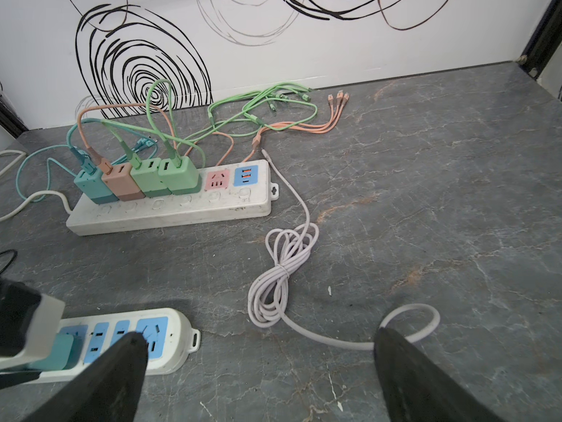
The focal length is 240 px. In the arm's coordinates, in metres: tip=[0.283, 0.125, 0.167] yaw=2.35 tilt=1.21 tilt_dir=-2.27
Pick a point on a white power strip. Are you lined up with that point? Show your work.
White power strip: at (239, 198)
Going straight down, the gripper lands at: (302, 395)
Offset right in the picture ≈ -0.058 m
Offset up in the picture ≈ 0.191 m
Picture right, in the arm's axes = (cos(yaw), sin(yaw)) = (cos(2.35), sin(2.35)) = (-0.703, 0.711)
Picture up, in the arm's axes = (-sin(yaw), cos(yaw)) = (-0.711, -0.703)
Move = offset right × picture right + offset up × picture up = -0.058 × (-0.703, 0.711) + 0.191 × (-0.711, -0.703) = (-0.095, -0.176) m
New position = tip + move = (0.283, 0.125) + (-0.095, -0.176) = (0.188, -0.051) m
Distance to move = √((-0.095)² + (-0.176)²) = 0.200 m
Lined up (within 0.02 m)? 0.200 ≥ 0.02, so no
